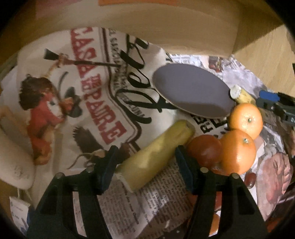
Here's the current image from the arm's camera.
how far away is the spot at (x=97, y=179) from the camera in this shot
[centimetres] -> About 6.5 cm
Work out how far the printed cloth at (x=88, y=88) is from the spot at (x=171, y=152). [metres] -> About 0.169 m
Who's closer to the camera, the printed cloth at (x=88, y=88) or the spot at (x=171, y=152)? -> The spot at (x=171, y=152)
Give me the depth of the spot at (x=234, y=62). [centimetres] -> About 34.1 cm
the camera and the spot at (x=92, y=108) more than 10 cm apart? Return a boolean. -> True
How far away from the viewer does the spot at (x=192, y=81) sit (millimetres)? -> About 249 mm
